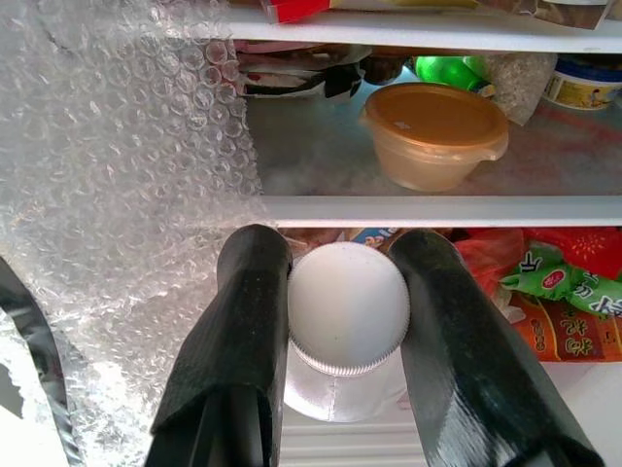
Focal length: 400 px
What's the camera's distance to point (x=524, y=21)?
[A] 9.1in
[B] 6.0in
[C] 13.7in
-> [A] 9.1in
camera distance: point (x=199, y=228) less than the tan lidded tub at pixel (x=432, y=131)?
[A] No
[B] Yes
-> [B] Yes
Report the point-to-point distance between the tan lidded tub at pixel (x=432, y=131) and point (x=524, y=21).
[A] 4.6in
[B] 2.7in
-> [A] 4.6in
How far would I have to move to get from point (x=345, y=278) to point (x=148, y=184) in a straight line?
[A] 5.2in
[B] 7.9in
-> [A] 5.2in
